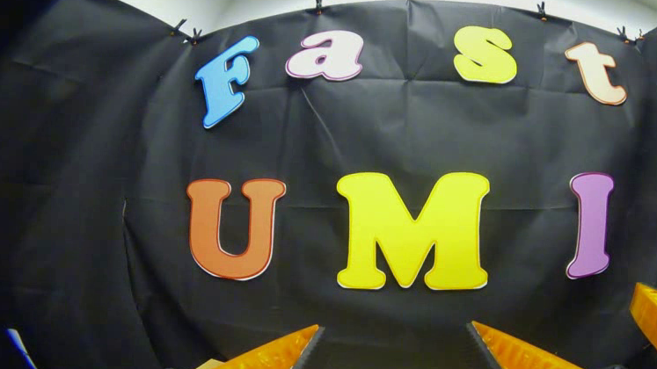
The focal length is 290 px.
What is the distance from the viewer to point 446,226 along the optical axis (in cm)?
49.1

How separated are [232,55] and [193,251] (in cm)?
59.1

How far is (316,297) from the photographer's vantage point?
20.59 inches

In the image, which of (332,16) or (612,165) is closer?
(612,165)

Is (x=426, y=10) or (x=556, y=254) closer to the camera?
(x=556, y=254)

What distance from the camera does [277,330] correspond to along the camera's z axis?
1.725 ft

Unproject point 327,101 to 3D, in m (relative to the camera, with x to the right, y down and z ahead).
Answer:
(-0.010, -0.207, 0.593)

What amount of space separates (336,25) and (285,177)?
0.47m

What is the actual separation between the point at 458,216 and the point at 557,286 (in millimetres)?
302

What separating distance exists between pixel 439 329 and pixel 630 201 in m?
0.61

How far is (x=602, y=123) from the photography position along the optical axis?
1.418 feet

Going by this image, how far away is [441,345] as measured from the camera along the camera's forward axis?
443 millimetres

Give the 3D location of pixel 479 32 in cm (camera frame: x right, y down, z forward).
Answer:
(34.5, -46.0, 53.5)

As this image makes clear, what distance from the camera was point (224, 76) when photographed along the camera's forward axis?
684 mm

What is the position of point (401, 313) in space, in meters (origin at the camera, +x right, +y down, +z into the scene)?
(0.131, 0.287, 0.478)

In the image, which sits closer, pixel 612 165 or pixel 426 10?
pixel 612 165

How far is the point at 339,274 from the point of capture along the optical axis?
0.52m

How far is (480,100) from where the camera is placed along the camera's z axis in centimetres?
51.3

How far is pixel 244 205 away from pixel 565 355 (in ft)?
2.84

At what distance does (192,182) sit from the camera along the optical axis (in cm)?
64.1

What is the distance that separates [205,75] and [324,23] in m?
0.37
